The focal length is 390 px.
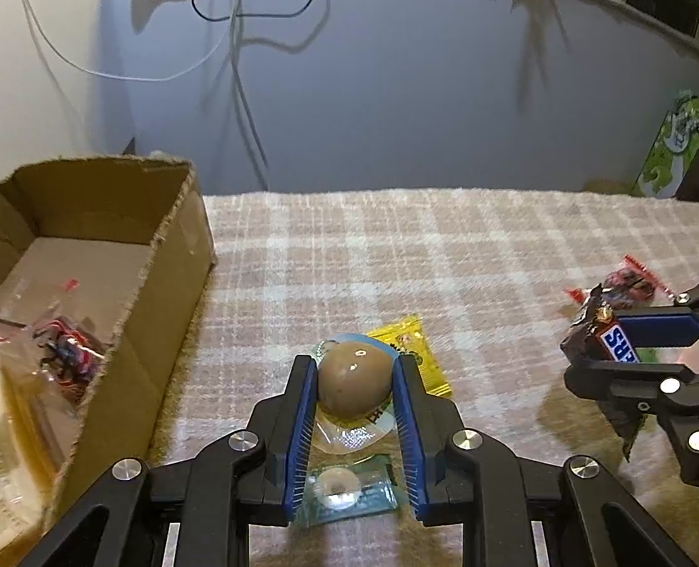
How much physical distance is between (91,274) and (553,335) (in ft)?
0.912

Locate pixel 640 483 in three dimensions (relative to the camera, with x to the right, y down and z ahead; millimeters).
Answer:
(147, 105, 137)

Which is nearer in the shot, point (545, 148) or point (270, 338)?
point (270, 338)

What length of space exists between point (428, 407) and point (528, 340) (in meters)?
0.129

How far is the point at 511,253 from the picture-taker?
24.0cm

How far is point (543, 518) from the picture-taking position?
0.065 m

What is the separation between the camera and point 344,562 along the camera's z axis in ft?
0.401

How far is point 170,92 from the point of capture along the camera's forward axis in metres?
0.537

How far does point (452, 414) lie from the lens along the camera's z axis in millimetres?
92

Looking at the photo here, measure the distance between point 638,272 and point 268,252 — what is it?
0.761 feet

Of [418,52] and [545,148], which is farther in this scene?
[545,148]

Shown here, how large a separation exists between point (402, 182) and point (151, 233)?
0.583m

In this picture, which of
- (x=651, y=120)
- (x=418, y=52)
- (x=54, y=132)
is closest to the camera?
(x=54, y=132)

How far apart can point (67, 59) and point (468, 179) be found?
727mm

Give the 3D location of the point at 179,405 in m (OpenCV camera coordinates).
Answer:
(-0.078, 0.057, 0.161)

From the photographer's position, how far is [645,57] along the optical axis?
0.533 m

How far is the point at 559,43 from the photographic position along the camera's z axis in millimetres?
530

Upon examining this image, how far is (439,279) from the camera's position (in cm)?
22.2

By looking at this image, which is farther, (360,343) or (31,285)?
(31,285)

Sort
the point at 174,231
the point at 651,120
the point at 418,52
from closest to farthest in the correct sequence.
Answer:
the point at 174,231, the point at 418,52, the point at 651,120

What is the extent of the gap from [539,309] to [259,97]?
0.549m

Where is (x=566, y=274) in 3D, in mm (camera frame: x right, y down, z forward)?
(144, -5, 230)

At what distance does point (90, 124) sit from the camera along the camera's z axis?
0.423 meters
